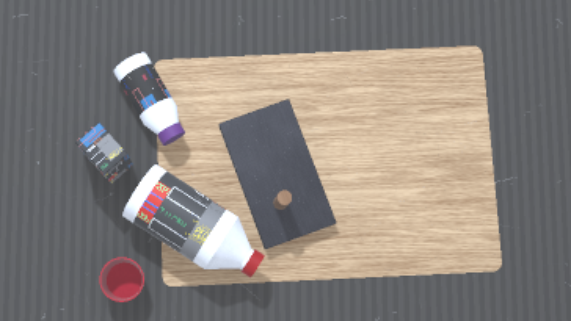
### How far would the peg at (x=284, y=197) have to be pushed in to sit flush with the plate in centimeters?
5.0 centimeters

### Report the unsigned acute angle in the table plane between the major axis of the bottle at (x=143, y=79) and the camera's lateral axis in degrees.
59°

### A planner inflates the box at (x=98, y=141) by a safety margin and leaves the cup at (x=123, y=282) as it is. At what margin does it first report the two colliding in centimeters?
8.9 centimeters

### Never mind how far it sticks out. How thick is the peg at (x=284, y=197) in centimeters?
1.6 centimeters

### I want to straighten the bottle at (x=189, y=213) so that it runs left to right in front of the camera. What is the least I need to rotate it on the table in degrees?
32°

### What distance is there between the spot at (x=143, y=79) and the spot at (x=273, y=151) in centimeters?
17.1 centimeters

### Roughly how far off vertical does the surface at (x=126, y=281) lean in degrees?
90°

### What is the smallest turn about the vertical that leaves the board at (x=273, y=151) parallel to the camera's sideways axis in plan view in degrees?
69°

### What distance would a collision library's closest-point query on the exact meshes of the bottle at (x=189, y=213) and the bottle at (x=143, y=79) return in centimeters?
2.7 centimeters

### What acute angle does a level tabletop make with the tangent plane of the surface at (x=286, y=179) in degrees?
0°

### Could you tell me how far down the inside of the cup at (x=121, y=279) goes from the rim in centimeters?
3.2 centimeters

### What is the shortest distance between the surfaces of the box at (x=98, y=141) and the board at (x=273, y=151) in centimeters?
11.1 centimeters

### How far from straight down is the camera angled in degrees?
11°

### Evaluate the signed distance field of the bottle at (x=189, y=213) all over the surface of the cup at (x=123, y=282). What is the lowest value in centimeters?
3.5 centimeters

